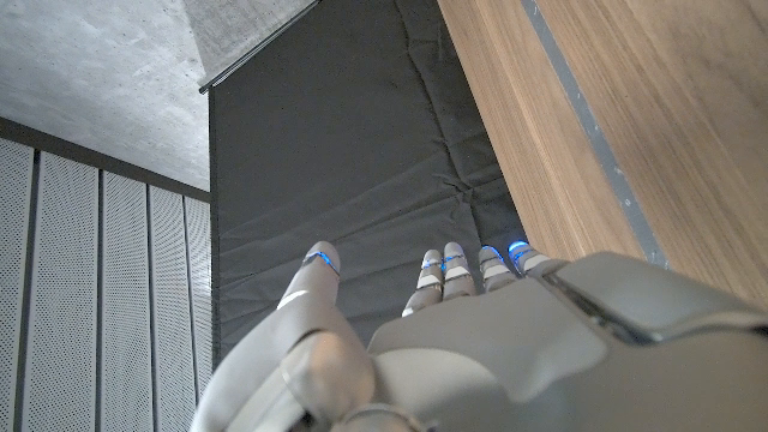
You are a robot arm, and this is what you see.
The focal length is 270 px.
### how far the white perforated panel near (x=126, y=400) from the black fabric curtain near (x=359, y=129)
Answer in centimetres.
149.0

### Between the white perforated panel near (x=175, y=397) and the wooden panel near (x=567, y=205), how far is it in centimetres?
183.6

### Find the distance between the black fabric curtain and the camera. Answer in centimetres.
72.3

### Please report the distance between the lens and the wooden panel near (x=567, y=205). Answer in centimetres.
28.4

